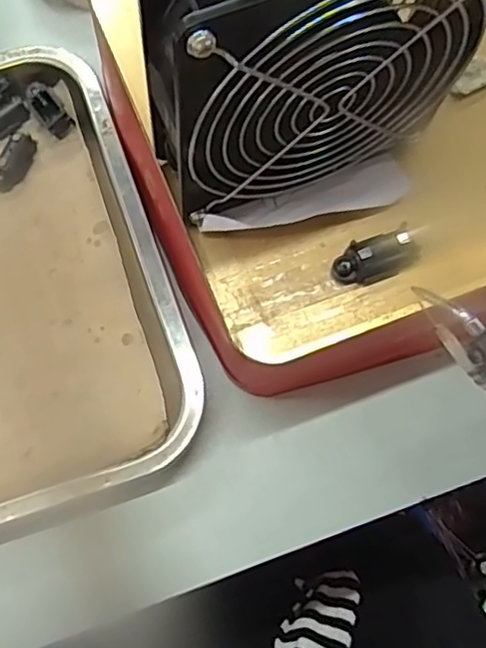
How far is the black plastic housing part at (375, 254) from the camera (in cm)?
27.1
